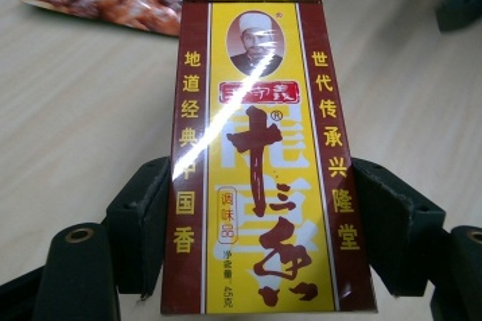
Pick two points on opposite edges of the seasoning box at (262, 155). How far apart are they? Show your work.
Physical span ≈ 5.0 cm
Endpoints: (171, 155), (349, 155)
Apparent span = 349 - 171 = 178 px
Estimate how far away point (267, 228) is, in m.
0.074
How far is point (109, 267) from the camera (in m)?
0.051
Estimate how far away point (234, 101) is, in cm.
8.8
